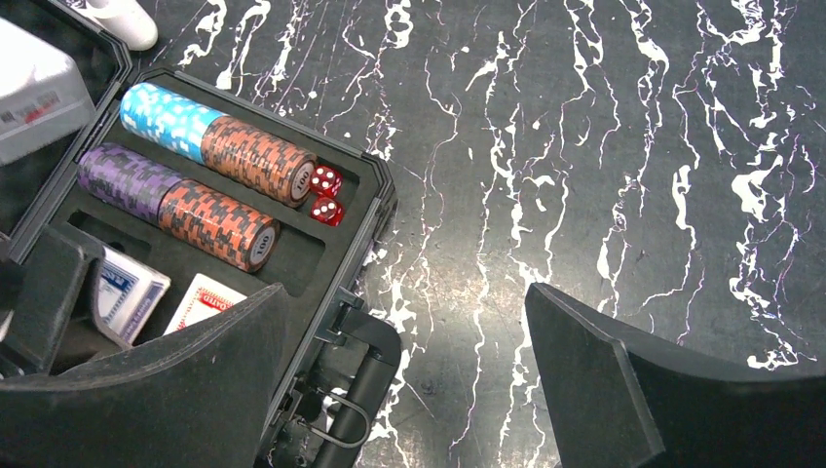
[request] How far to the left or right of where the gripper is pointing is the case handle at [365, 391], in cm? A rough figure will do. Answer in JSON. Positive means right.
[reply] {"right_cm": -3}
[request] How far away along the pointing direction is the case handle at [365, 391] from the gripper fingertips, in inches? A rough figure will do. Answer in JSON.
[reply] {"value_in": 1}
